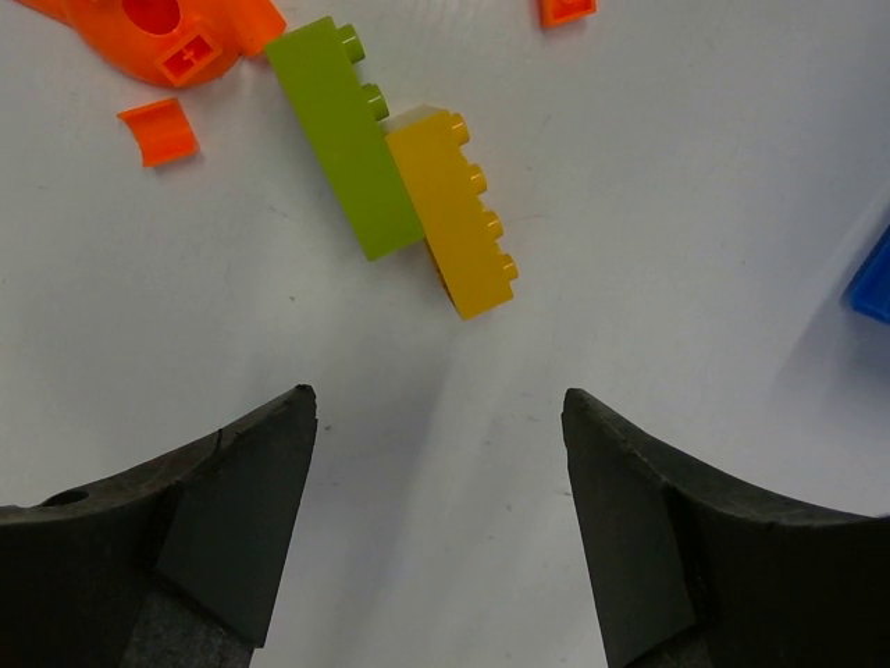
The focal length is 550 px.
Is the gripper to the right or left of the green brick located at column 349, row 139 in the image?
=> Right
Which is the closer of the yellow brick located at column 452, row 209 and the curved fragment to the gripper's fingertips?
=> The yellow brick
